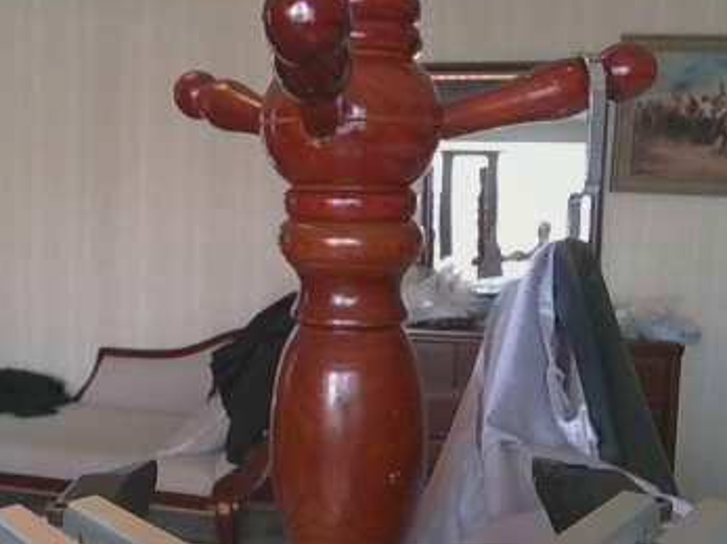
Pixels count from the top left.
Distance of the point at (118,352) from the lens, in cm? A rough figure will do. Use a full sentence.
The camera sees the point at (118,352) at a depth of 364cm.
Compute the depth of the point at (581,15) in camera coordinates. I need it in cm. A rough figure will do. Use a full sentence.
From the viewpoint of this photo, the point at (581,15) is 334cm away.
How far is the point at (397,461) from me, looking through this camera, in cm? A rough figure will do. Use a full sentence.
The point at (397,461) is at a depth of 40cm.
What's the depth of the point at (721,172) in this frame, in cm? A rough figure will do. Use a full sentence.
The camera is separated from the point at (721,172) by 330cm.
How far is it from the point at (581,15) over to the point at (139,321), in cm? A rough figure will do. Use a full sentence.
Going straight from the point at (581,15) to the point at (139,321) covers 228cm.
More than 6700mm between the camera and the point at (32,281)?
Nope.
